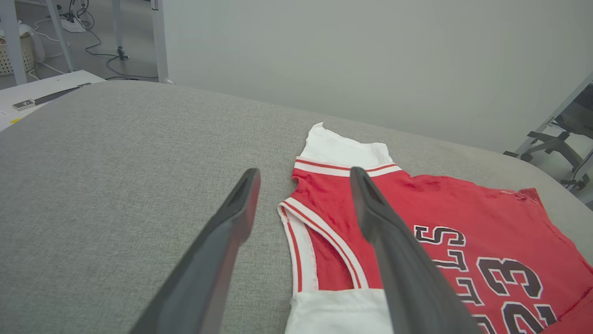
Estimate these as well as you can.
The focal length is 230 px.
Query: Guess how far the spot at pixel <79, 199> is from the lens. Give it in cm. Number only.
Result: 18.8
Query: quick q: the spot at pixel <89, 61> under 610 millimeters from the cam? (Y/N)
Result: N.
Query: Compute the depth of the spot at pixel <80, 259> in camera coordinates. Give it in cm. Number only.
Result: 15.7
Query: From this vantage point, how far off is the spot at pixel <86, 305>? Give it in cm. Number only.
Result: 14.0
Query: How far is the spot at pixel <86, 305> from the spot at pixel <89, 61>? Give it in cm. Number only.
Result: 132.2
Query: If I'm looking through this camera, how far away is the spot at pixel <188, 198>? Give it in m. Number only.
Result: 0.215
